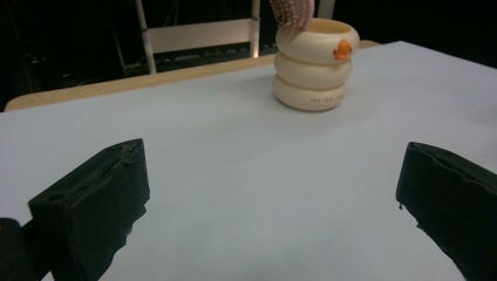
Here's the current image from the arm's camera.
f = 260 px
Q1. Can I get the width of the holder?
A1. 3.8 inches.

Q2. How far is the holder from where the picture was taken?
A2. 11.9 inches.

